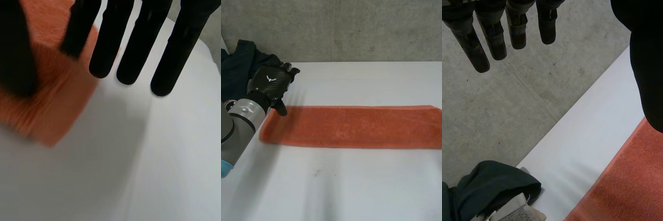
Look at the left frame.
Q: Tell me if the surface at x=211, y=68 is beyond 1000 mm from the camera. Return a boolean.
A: false
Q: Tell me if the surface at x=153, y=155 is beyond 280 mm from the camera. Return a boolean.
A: false
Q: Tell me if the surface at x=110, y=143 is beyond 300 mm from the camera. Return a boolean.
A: false
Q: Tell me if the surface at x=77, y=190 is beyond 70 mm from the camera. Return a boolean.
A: true
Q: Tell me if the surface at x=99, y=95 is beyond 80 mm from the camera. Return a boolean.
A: true
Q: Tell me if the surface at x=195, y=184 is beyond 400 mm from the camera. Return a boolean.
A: false
